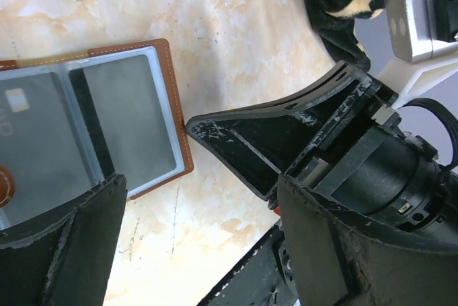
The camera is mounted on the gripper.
### Is 19 cm more than the distance from the fingertips to the dark grey VIP card at (13, 112)? Answer yes or no.
yes

### How far must the fingertips go to be at the card holder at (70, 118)?
Something like 8.5 cm.

